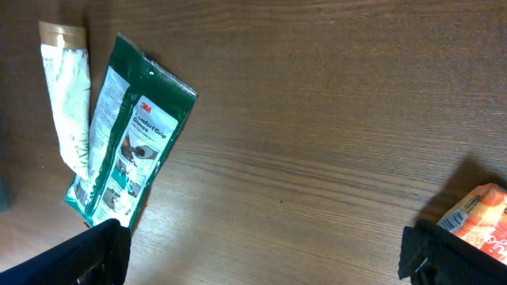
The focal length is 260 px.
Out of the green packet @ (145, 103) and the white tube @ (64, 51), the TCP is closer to the green packet.
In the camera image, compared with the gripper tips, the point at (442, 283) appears lower.
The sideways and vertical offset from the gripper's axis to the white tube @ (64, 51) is 0.234 m to the left and 0.042 m up.
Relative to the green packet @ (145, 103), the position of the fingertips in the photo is lower.
